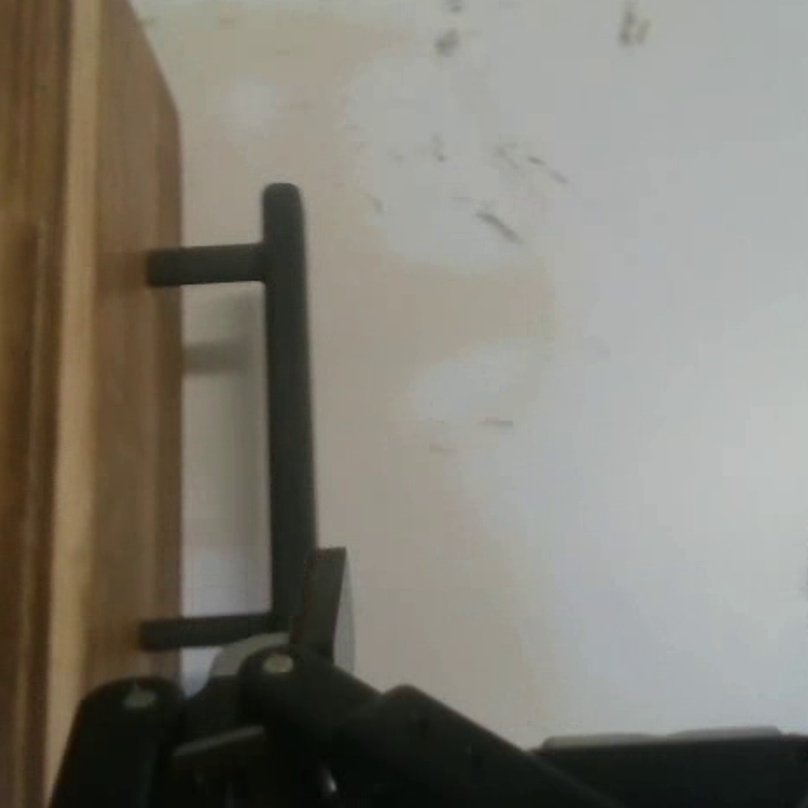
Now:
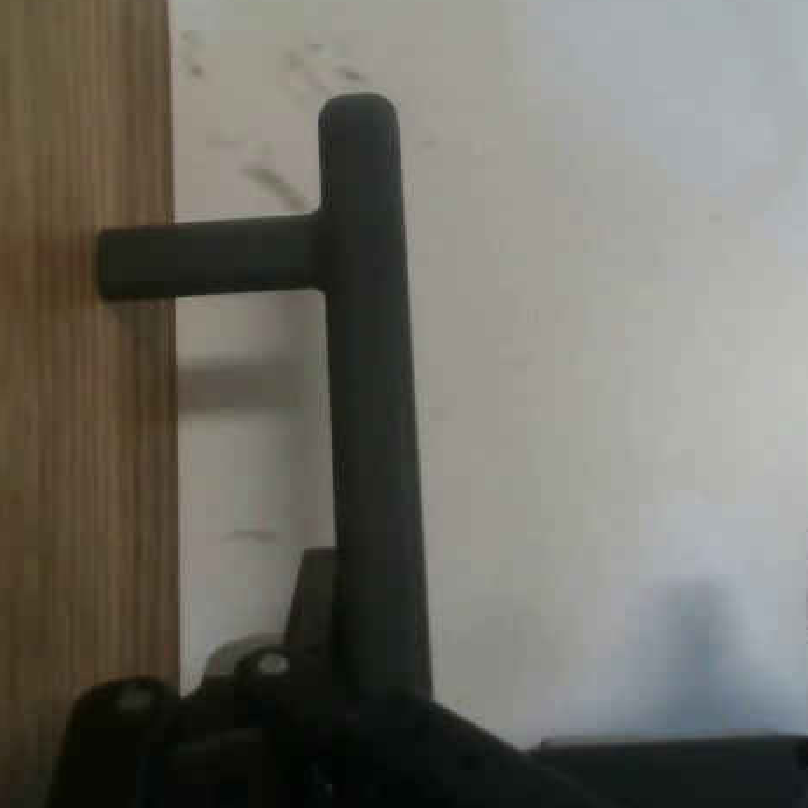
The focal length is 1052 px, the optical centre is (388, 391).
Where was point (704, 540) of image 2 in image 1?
[767, 424]
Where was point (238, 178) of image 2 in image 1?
[474, 218]
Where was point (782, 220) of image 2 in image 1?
[805, 243]
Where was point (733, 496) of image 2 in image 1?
[784, 399]
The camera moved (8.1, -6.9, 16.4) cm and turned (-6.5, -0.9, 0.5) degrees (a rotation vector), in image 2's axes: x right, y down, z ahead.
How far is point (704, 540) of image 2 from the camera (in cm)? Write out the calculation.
In image 1: (767, 424)
Lens distortion: small
Corrected for the turn = (767, 424) rotated by (6.5, 0.9, -0.5) degrees = (787, 301)
Disparity in y = 301 - 540 = -239 px
Pixels from centre = 301 - 391 = -90 px
Depth = (focal length · move down - pixels from centre · move ahead) / disparity = (1052 · (-6.9) - (-90) · 16.4) / (-239) = (-7258.8 - (-1476)) / (-239) = -5782.8 / (-239) = 24.2 cm
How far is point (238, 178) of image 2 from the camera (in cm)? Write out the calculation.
In image 1: (474, 218)
Lens distortion: small
Corrected for the turn = (474, 218) rotated by (6.5, 0.9, -0.5) degrees = (491, 91)
Disparity in x = 491 - 238 = 253 px
Pixels from centre = 491 - 388 = 103 px
Depth = (focal length · move right - pixels from centre · move ahead) / disparity = (1052 · 8.1 - 103 · 16.4) / 253 = (8521.2 - 1689.2) / 253 = 6832 / 253 = 27.0 cm
